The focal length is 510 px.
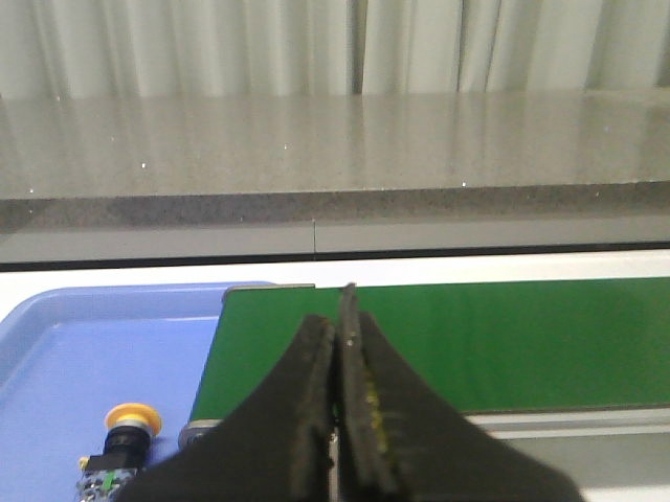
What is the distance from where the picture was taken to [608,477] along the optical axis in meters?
0.353

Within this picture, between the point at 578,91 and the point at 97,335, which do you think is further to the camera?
the point at 578,91

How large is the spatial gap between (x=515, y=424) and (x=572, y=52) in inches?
42.12

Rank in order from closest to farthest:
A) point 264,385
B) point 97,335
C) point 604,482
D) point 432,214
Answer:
point 264,385
point 604,482
point 97,335
point 432,214

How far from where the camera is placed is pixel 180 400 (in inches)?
16.47

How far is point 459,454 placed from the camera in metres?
0.064

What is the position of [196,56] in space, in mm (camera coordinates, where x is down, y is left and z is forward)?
(-373, 305, 1128)

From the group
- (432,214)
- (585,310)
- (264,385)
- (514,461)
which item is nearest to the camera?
(514,461)

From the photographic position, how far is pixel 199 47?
112.1 centimetres

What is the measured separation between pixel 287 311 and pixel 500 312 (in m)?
0.171

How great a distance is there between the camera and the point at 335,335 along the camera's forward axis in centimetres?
11.2

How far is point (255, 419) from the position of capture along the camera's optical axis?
0.073m

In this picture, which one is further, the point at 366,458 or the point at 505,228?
the point at 505,228

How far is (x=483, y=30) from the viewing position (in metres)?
1.121

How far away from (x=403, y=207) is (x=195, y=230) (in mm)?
248

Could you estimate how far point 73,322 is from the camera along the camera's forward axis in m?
0.512

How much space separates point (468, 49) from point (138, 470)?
41.80 inches

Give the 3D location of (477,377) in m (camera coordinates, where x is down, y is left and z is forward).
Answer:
(0.099, -0.094, 0.341)

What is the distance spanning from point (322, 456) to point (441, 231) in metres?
0.568

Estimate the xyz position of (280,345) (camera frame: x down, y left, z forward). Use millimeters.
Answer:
(87, 41, 378)

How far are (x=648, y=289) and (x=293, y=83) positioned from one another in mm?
898

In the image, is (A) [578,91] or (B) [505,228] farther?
(A) [578,91]

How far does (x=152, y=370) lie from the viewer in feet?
1.475
